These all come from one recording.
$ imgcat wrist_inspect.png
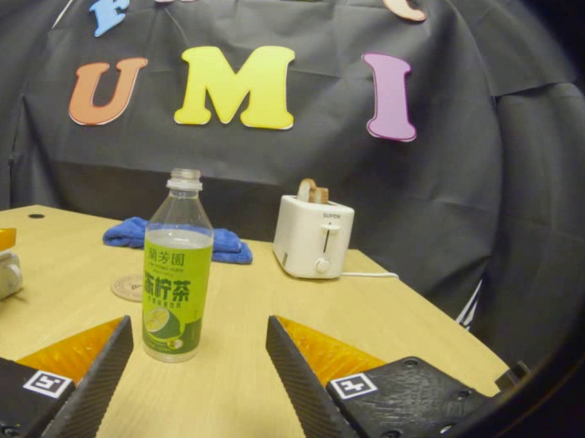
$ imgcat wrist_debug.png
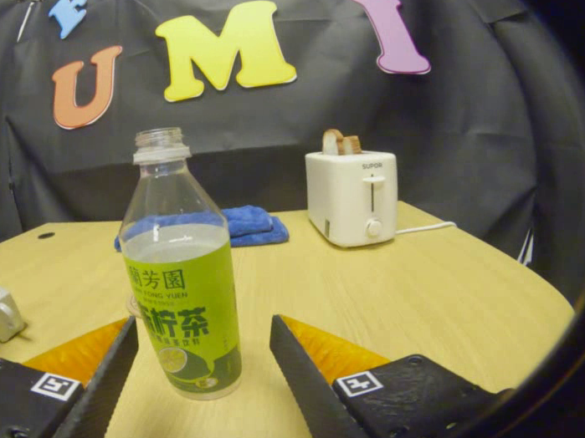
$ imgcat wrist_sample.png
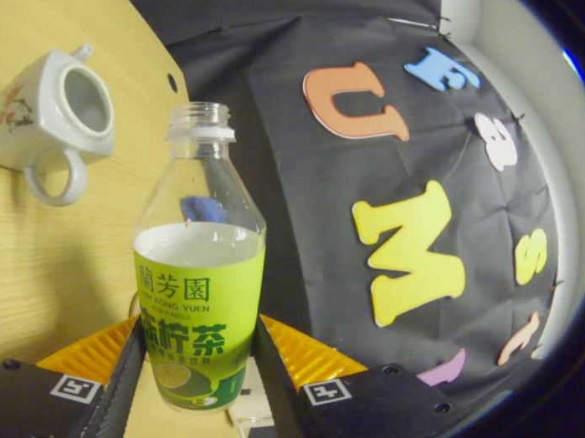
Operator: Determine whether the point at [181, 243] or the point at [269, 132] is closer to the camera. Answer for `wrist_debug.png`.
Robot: point at [181, 243]
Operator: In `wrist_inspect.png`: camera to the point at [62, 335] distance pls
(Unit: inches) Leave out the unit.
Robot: 7.2
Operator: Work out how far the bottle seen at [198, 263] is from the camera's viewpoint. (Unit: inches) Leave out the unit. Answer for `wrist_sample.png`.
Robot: 3.5
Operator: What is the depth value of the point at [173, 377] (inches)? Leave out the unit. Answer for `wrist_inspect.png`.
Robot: 7.8
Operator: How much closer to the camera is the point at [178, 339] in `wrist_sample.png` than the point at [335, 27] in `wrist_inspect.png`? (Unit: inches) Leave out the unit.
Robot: 23.2
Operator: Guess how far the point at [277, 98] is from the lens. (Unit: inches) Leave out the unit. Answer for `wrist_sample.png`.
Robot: 27.9
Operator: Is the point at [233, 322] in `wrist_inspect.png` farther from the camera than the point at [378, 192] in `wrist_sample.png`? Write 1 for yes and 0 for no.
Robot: 0
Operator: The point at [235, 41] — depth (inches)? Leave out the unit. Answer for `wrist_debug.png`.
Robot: 21.7
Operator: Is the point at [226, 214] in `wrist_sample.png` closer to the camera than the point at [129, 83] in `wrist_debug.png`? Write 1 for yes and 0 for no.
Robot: 1
